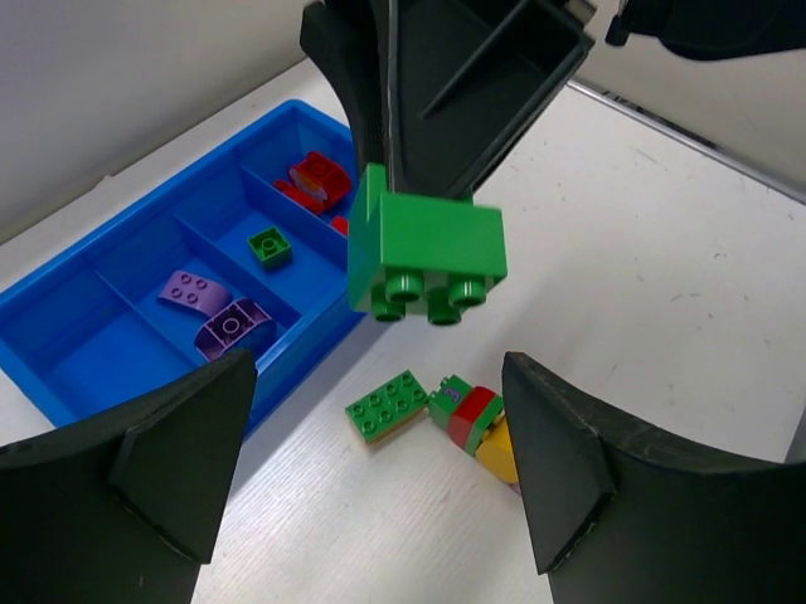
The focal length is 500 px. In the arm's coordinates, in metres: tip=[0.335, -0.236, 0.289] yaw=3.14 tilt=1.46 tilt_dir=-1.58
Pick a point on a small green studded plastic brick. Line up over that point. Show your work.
Small green studded plastic brick: at (428, 246)
Spot straight below the gripper: (375, 362)
Offset right in the picture ≈ 0.011 m
Offset up in the picture ≈ 0.007 m
Picture right, in the arm's axes = (cos(yaw), sin(yaw)) = (cos(3.14), sin(3.14)) = (-1.000, 0.002)
Picture up, in the arm's axes = (-sin(yaw), cos(yaw)) = (-0.002, -1.000)
Move = offset right × picture right + offset up × picture up = 0.011 × (-1.000, 0.002) + 0.007 × (-0.002, -1.000) = (-0.011, -0.007) m
Goal = tip + move = (0.335, -0.236) + (-0.011, -0.007) = (0.324, -0.243) m
Length of the move = √((-0.011)² + (-0.007)²) = 0.013 m
Already lined up (within 0.02 m)? 0.013 < 0.02, so yes
